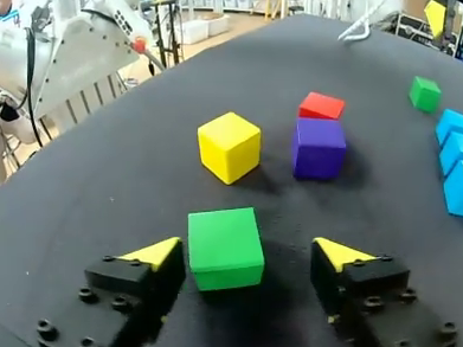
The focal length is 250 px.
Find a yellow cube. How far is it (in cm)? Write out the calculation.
Pixel: (229, 137)
Edges: (213, 119), (248, 172)
Size in pixels = √((248 - 213)² + (172 - 119)²) = 64 px
Actual size ≈ 4.1 cm
Distance from the camera = focal length · actual size / size in pixels = 250 · 4.1 / 64 = 16.0 cm
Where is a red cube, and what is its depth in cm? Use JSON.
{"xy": [321, 107], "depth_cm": 18.1}
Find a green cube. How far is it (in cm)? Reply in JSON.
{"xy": [226, 258], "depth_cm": 9.4}
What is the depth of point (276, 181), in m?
0.17
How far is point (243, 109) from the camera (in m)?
0.23
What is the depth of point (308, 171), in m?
0.16
